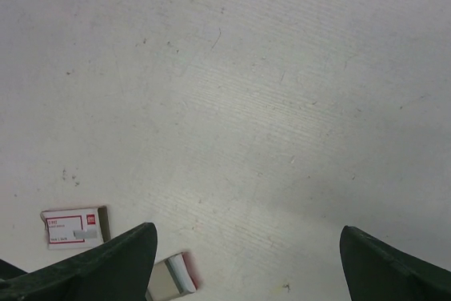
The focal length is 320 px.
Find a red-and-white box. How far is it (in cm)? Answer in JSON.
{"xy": [75, 227], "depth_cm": 30.6}
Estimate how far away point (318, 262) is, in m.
0.281
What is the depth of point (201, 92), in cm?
28.4
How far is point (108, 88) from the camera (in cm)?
29.9
